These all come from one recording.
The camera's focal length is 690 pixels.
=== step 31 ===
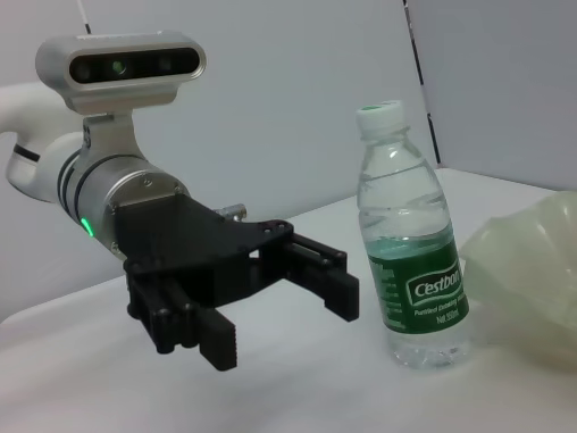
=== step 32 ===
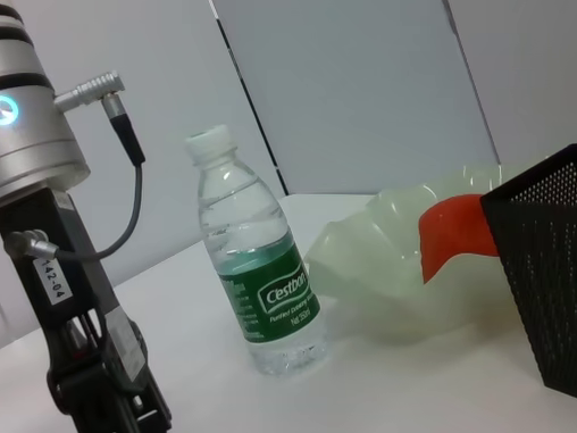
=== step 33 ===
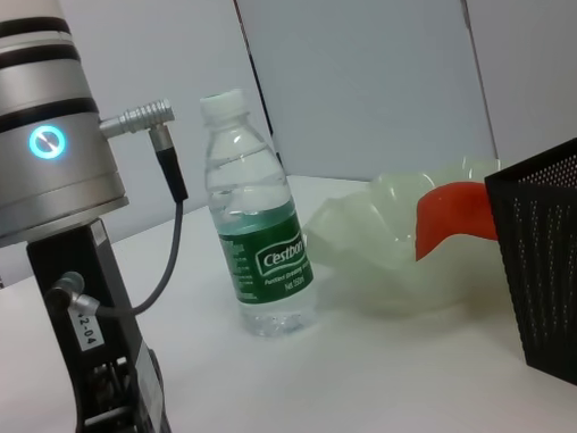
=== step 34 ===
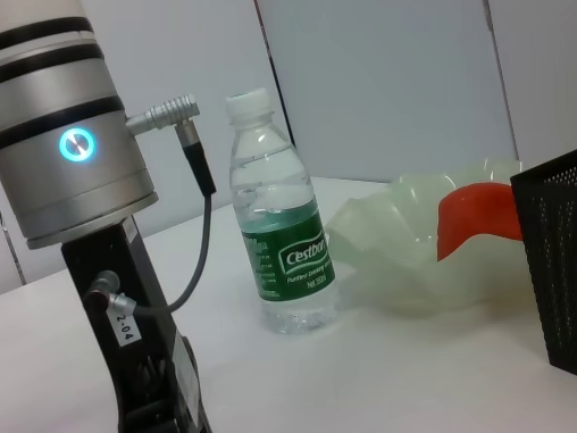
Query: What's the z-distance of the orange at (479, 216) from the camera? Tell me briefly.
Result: The distance from the camera to the orange at (479, 216) is 47.3 centimetres.
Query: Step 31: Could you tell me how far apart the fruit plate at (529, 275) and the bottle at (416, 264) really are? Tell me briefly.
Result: The distance of the fruit plate at (529, 275) from the bottle at (416, 264) is about 12.5 centimetres.
